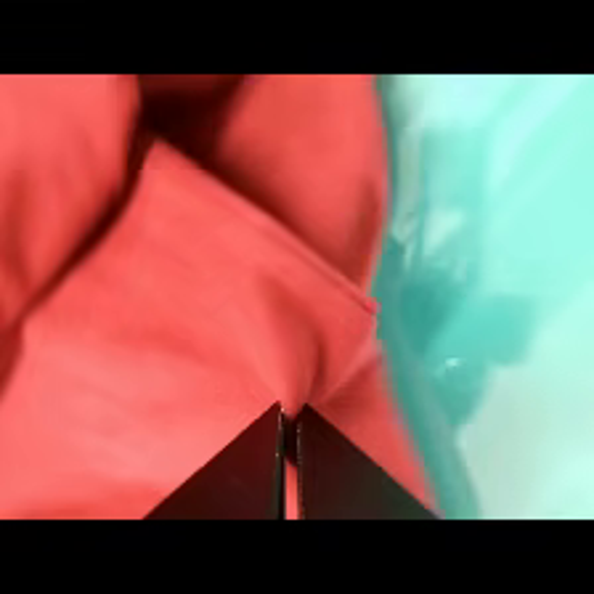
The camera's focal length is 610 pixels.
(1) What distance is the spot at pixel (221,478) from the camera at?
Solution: 11.9 cm
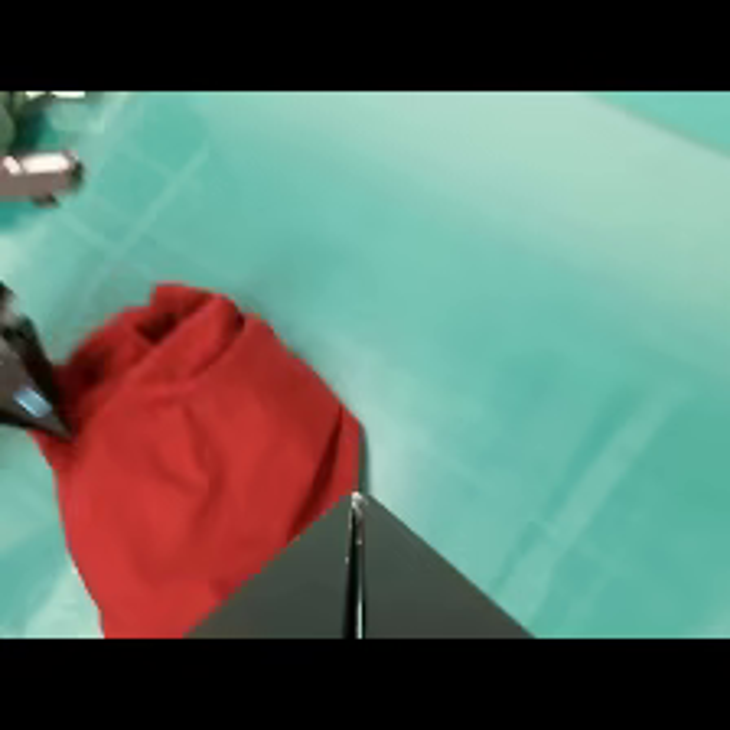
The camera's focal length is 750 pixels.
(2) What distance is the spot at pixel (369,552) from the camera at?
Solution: 13.8 cm
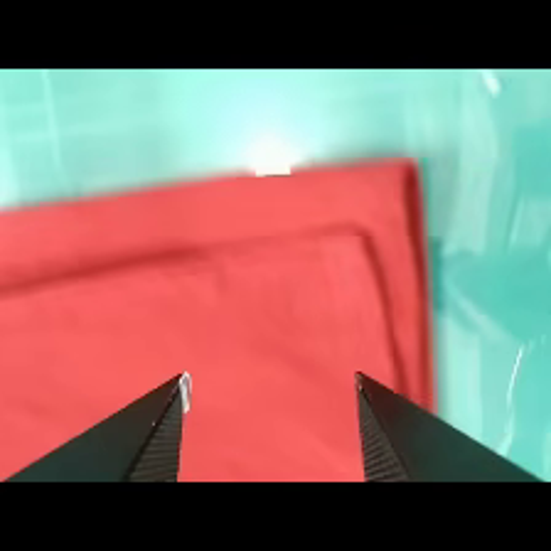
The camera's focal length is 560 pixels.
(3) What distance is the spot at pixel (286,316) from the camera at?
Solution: 27.7 cm
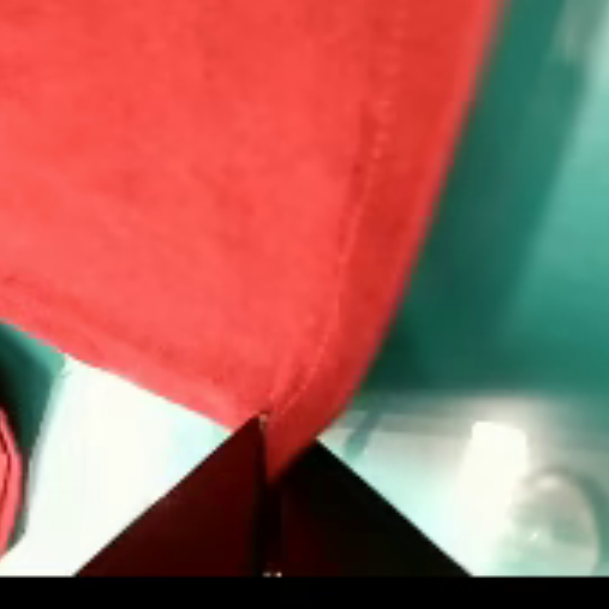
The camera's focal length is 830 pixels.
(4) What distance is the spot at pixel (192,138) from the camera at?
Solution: 16.8 cm
